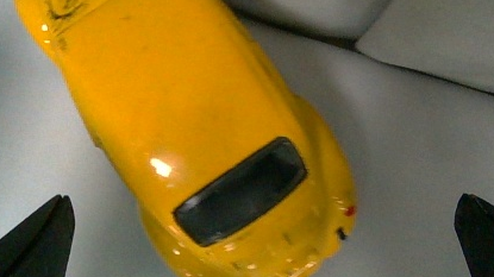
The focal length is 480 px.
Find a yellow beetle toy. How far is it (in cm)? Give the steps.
Pixel: (192, 128)
Endpoints: (106, 155), (268, 59)
Apparent size = √((268 - 106)² + (155 - 59)²) = 188 px
True size ≈ 3.8 cm
Depth = focal length × true size / apparent size = 480 × 3.8 / 188 = 9.7 cm
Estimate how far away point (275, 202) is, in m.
0.087
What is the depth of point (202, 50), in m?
0.092
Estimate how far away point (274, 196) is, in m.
0.087
